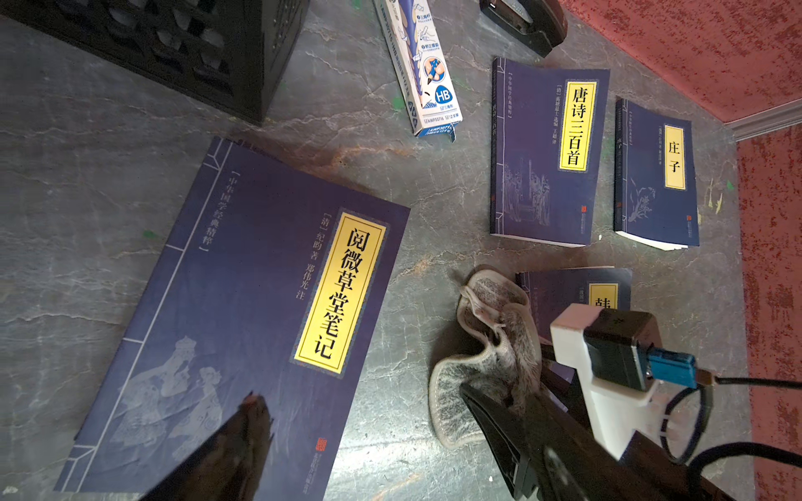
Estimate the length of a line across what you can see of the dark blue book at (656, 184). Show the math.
Real size: about 19.0 cm
Endpoints: (656, 247), (658, 113)
Apparent size = sqrt((658 - 656)^2 + (247 - 113)^2) = 134 px
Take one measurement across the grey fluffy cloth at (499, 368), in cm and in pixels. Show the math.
Real size: about 7.5 cm
Endpoints: (458, 354), (539, 383)
Apparent size = sqrt((539 - 458)^2 + (383 - 354)^2) = 86 px
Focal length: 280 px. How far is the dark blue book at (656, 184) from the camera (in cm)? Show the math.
Depth = focal length * real size / apparent size = 280 * 19.0 / 134 = 39.7 cm
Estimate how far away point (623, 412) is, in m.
0.183
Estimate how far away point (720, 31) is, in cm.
41.9
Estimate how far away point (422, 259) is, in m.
0.260
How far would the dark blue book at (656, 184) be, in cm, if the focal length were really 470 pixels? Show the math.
Depth = focal length * real size / apparent size = 470 * 19.0 / 134 = 66.6 cm
